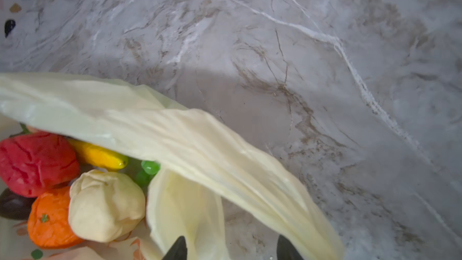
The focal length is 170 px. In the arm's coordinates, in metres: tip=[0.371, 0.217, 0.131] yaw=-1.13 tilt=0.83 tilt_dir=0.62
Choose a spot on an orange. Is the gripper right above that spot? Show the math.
Orange: pixel (50, 233)
Going straight down, the gripper lands at: (251, 229)
Error right in the image ≈ -0.217 m
Error up in the image ≈ -0.005 m
Image right, in the arm's axes = (cos(yaw), sin(yaw)) = (cos(-1.13), sin(-1.13)) = (0.427, -0.904)
Image up, in the arm's axes = (-sin(yaw), cos(yaw)) = (0.904, 0.427)
Move = error right × image right + error up × image up = -0.217 × (0.427, -0.904) + (-0.005) × (0.904, 0.427) = (-0.097, 0.194) m
Goal = tip + move = (0.371, 0.217) + (-0.097, 0.194) = (0.274, 0.411) m
Length of the move = √((-0.097)² + 0.194²) = 0.217 m
Lined up (within 0.02 m)? 0.217 ≥ 0.02, so no
